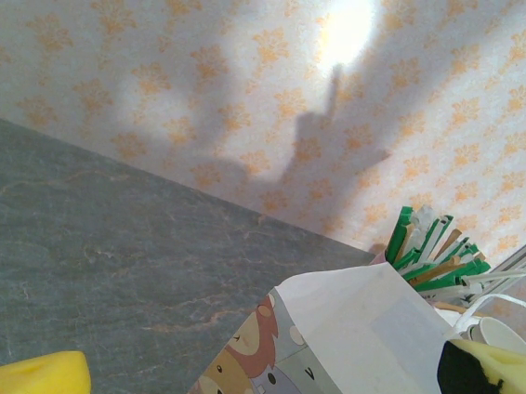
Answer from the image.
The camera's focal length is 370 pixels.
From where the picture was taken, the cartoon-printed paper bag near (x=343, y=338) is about 182 mm away.
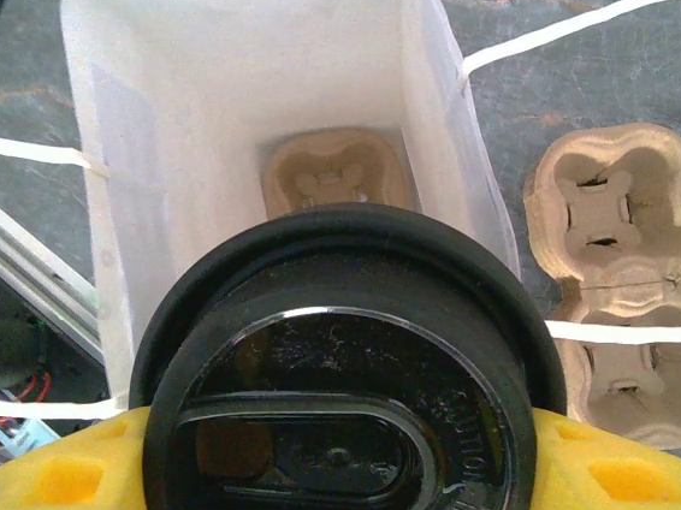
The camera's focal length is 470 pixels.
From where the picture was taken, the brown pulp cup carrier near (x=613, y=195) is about 350 mm away.
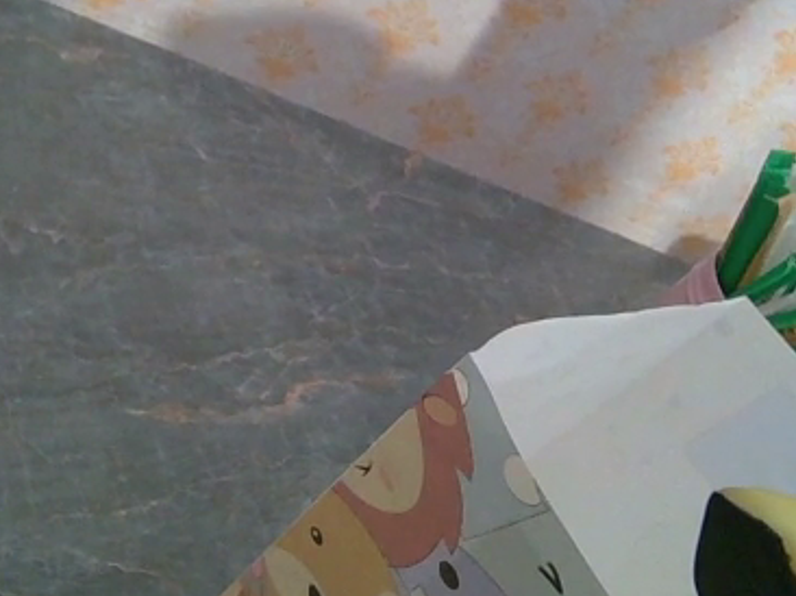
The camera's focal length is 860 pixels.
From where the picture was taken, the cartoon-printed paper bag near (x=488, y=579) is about 169 mm away.
